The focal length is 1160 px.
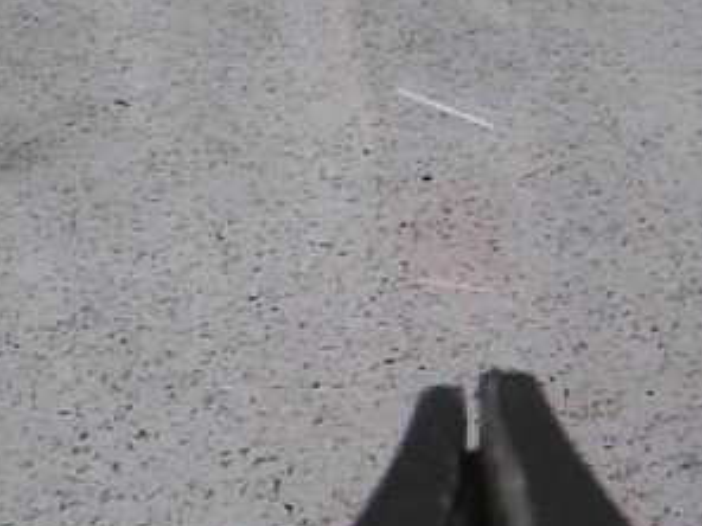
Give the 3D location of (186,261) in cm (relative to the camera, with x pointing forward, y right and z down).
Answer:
(36.0, -4.9, -0.1)

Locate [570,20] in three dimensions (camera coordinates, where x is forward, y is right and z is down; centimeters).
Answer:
(44.7, 8.6, -9.5)

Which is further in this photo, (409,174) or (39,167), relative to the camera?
(39,167)

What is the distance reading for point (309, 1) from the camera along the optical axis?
480 millimetres

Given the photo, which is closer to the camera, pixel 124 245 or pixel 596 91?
pixel 124 245

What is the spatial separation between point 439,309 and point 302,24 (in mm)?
178

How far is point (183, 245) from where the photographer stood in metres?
0.37

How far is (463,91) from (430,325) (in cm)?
11.9

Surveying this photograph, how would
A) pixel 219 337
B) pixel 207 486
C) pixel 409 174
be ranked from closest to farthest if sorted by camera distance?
1. pixel 207 486
2. pixel 219 337
3. pixel 409 174

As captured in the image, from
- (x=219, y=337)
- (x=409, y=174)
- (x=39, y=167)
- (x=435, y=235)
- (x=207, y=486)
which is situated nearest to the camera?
(x=207, y=486)

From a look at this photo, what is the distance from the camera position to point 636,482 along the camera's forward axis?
0.28m

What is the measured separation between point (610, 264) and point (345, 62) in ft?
0.49

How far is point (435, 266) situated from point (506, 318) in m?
0.03

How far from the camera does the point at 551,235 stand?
35.0cm

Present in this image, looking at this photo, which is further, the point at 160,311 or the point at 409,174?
the point at 409,174

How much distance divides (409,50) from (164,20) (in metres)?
0.11

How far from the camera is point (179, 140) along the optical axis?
0.41 m

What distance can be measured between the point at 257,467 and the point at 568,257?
11.0 centimetres

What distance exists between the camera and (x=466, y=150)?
38.8cm

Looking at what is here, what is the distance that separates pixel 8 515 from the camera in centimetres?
29.7

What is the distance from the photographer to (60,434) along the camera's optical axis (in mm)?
314

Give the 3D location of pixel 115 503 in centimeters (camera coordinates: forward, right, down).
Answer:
(29.5, -5.6, 5.7)

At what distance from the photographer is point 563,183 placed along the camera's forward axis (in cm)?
36.8
